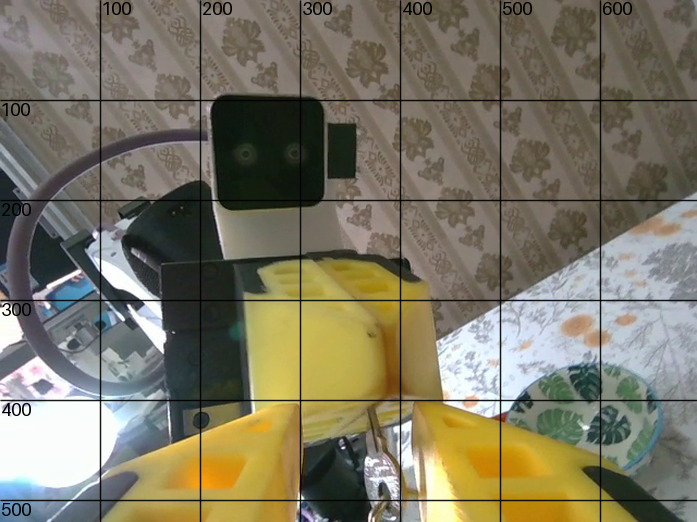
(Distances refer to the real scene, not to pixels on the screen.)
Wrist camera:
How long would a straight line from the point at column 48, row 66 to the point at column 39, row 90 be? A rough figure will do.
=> 4 centimetres or so.
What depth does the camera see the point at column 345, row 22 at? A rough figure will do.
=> Close to 64 centimetres.
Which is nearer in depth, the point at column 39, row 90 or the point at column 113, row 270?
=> That's the point at column 113, row 270.
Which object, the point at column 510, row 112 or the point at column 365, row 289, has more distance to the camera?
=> The point at column 510, row 112, it's more distant.
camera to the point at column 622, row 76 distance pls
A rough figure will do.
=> The depth is 65 centimetres.
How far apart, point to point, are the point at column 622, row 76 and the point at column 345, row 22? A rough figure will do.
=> Approximately 43 centimetres.
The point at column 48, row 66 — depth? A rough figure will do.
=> That's 67 centimetres.
